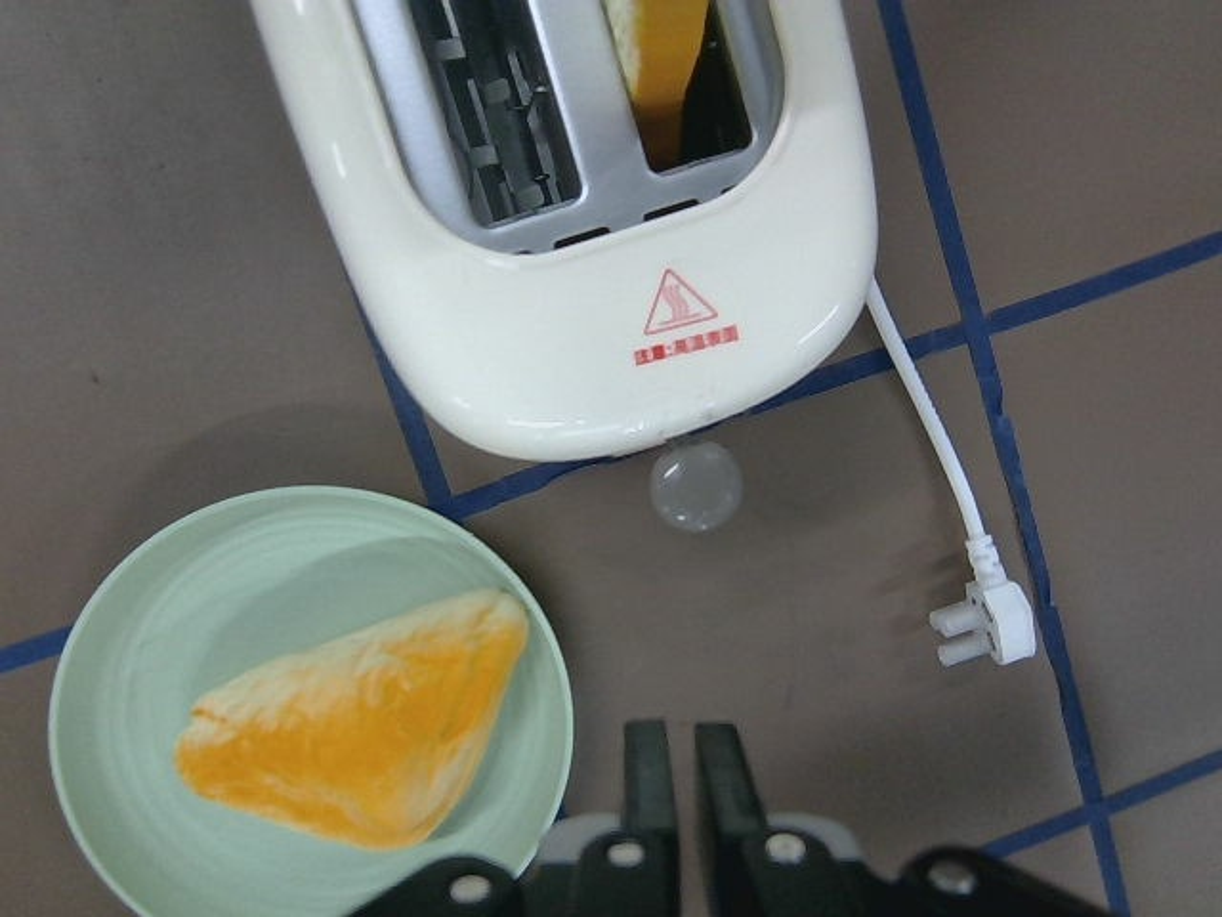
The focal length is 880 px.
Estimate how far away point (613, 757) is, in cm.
38.3
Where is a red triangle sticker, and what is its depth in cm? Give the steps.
Location: (680, 306)
Edge pixels: (651, 333), (693, 291)
Span in the image = sqrt((693 - 651)**2 + (333 - 291)**2) = 59 px
Real span ~ 1.4 cm
Depth = focal length * real span / span in the image = 880 * 1.4 / 59 = 20.9 cm
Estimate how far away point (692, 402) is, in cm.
21.1
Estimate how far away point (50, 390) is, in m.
0.340
